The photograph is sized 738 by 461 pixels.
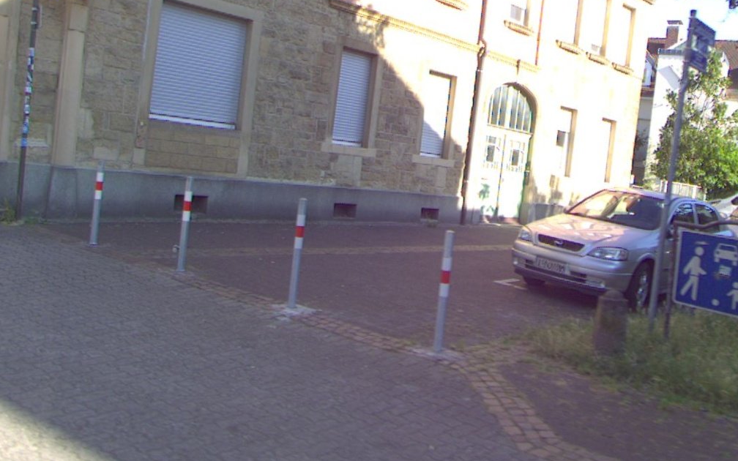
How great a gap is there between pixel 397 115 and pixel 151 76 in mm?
5190

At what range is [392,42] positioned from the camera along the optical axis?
14.6m

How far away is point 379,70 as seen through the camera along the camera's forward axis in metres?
14.4

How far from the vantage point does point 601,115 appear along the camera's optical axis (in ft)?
66.4

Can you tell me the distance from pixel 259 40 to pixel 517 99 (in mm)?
7636

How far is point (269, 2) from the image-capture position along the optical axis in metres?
12.6

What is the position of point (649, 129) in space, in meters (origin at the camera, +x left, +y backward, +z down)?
(-14.93, -36.75, -5.13)

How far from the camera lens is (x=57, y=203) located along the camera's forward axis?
10.8 m

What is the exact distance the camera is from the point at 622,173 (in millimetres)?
21491

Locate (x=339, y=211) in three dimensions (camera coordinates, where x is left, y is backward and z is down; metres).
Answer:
(0.55, -14.55, -0.38)

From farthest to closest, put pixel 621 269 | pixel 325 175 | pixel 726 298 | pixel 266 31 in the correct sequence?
pixel 325 175
pixel 266 31
pixel 621 269
pixel 726 298

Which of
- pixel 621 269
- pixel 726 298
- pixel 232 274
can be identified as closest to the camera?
pixel 726 298

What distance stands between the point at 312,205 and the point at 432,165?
331cm

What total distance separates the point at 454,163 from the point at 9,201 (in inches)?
354

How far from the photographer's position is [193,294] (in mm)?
7539

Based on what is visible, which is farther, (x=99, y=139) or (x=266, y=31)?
(x=266, y=31)

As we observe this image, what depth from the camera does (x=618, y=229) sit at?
885 centimetres

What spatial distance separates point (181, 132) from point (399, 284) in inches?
191

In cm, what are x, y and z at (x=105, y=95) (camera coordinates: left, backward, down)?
(378, -1108, -191)

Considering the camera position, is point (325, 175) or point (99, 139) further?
point (325, 175)

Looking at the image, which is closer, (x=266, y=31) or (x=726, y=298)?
(x=726, y=298)

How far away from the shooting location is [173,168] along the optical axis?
11951 millimetres

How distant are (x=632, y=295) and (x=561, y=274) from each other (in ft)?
2.85
